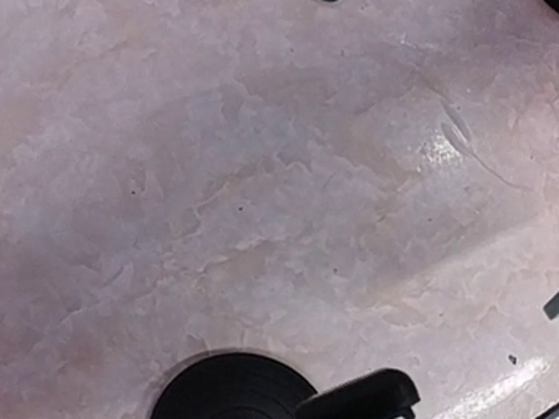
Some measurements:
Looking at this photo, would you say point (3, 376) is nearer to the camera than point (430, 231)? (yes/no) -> yes
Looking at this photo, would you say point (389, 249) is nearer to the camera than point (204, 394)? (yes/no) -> no
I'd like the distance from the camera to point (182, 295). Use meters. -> 0.32
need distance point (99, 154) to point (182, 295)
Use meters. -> 0.11
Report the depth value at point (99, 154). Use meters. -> 0.33
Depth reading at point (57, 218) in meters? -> 0.32
